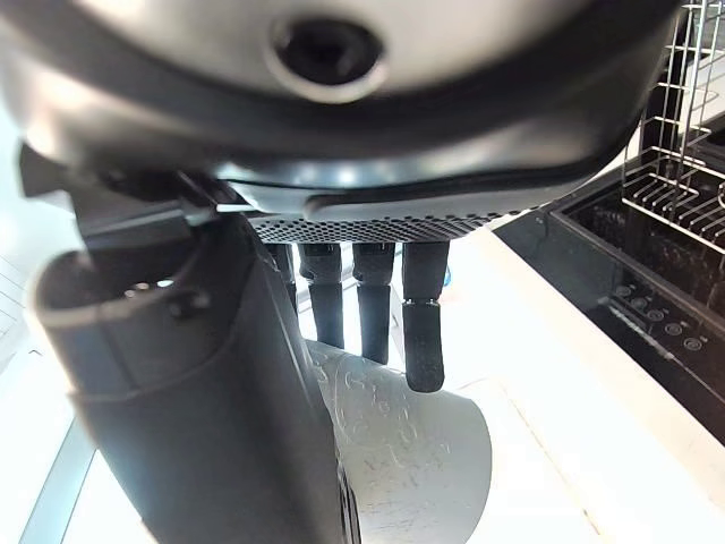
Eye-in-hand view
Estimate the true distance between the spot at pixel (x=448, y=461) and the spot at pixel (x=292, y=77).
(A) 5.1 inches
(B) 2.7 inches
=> A
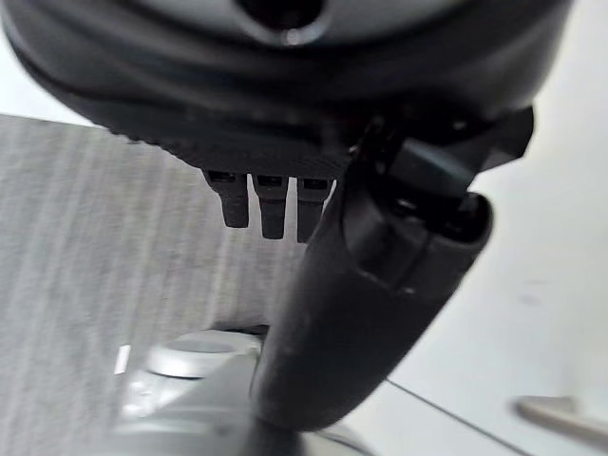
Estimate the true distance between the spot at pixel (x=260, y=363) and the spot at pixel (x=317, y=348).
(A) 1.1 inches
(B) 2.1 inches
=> A
